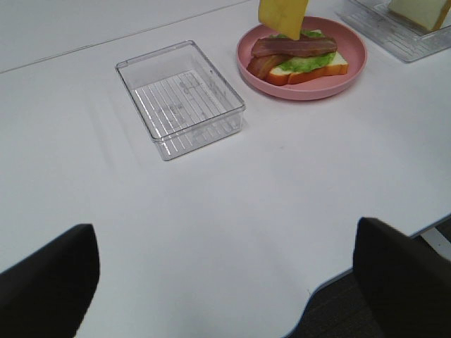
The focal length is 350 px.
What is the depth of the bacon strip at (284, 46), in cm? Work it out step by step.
Real size ≈ 13.2 cm
Endpoints: (253, 46), (336, 46)
Size in pixels = 336 − 253 = 83 px
Depth = focal length × real size / size in pixels = 350 × 13.2 / 83 = 55.7 cm
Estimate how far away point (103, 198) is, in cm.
43.7
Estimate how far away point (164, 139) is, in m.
0.443
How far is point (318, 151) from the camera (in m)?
0.467
